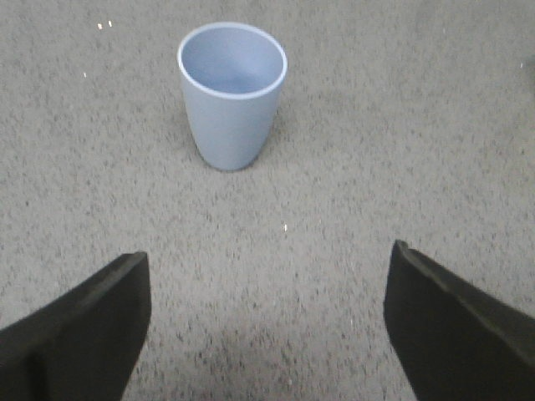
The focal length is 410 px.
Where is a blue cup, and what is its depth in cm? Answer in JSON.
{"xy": [232, 64], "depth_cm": 34.2}
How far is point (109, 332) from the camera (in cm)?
8.7
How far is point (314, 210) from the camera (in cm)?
35.8
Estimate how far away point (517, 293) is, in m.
0.336
